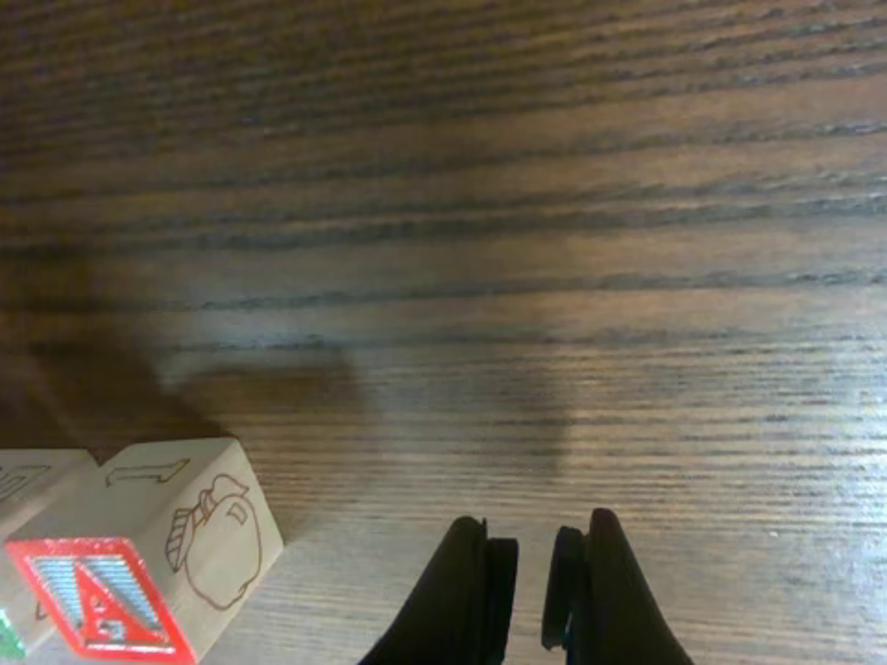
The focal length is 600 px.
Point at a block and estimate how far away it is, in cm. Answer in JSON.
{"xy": [145, 560], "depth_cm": 10.1}
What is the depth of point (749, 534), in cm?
10.7
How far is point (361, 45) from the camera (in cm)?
8.9
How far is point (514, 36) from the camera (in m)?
0.085
